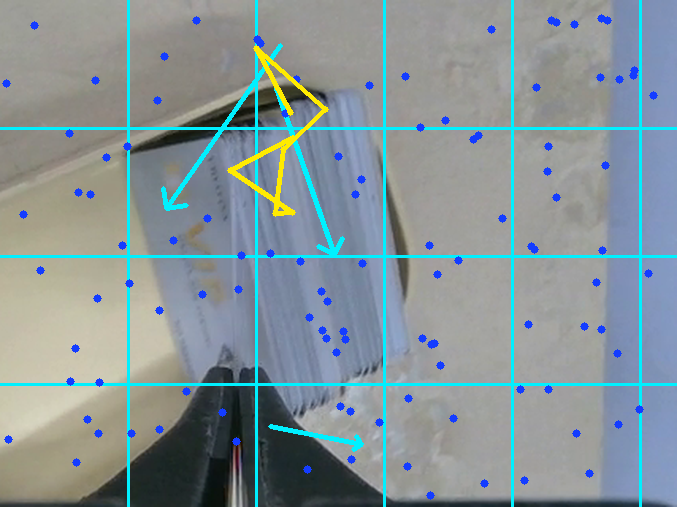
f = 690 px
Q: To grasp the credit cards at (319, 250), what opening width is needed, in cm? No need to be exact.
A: 8
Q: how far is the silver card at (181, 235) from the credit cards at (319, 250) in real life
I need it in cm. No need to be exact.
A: 4
